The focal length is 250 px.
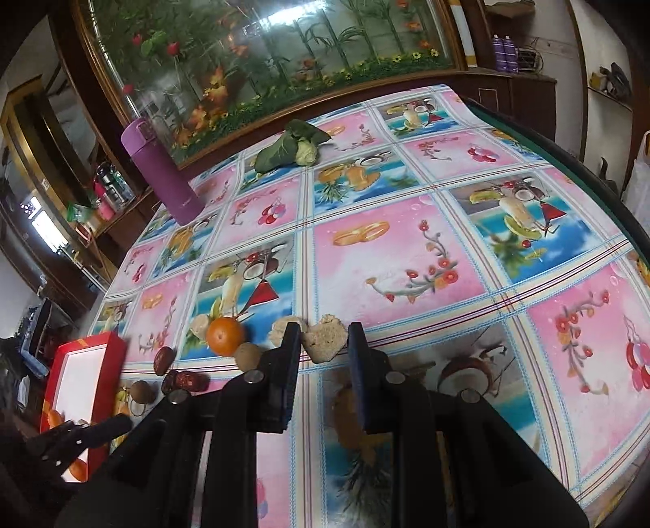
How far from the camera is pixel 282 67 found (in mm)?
931

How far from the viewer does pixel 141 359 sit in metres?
0.22

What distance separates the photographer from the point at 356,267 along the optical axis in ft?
0.67

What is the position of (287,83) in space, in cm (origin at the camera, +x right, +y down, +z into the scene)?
(-17.2, -92.2, 99.7)

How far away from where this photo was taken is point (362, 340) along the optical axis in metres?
0.10

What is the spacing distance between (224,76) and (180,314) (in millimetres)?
1235

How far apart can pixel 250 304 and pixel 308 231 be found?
3.75 inches

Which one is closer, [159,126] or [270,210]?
[270,210]

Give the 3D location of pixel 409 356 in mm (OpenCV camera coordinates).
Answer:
(53, 54, 140)

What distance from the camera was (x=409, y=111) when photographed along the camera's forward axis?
38.0cm

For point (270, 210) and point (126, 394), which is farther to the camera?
point (270, 210)

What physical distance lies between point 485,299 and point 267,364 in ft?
0.47

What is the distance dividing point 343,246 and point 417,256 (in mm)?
68

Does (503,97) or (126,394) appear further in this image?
(503,97)

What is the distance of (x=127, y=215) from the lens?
118.6cm

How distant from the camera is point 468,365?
0.12 meters

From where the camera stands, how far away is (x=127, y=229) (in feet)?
4.13
